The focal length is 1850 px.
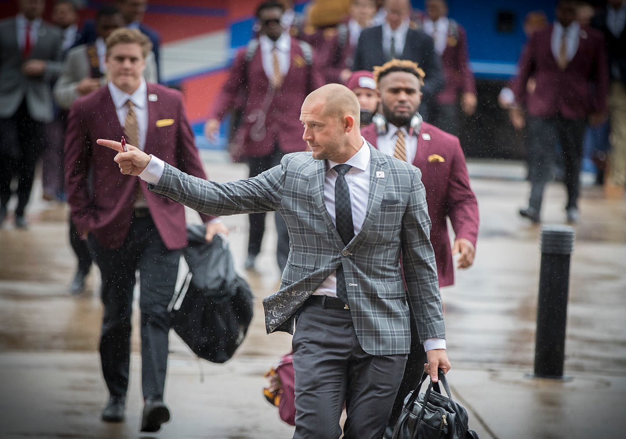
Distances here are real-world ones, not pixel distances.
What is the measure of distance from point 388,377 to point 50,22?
2957cm

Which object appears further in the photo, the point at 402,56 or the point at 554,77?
the point at 554,77

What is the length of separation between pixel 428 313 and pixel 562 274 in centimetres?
482

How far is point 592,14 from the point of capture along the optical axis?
93.5 feet

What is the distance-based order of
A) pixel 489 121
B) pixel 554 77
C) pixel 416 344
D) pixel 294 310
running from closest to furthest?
1. pixel 294 310
2. pixel 416 344
3. pixel 554 77
4. pixel 489 121

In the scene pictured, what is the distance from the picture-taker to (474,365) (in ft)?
42.3

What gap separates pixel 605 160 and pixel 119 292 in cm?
2129

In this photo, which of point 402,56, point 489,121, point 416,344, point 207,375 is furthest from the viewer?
point 489,121

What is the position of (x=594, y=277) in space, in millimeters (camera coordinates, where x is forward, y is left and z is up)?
(18078, -2752, -567)

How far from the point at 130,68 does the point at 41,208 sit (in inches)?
553

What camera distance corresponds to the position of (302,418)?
7.35 metres

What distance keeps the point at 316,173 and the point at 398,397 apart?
2.29 metres

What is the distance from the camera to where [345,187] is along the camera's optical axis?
759 cm

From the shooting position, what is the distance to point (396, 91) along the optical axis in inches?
386

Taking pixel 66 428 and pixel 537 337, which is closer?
pixel 66 428

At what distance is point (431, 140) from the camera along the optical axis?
9.54 meters

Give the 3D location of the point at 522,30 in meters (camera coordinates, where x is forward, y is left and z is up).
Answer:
(37.03, -4.19, 3.78)

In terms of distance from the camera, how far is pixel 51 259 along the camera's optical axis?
18469 millimetres

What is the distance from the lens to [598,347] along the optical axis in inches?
543

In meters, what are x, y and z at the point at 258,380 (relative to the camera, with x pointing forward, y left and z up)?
(11.94, 0.35, -1.04)

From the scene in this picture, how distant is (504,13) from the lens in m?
36.9

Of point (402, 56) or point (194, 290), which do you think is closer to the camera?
point (194, 290)

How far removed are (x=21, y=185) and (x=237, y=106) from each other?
4300 mm
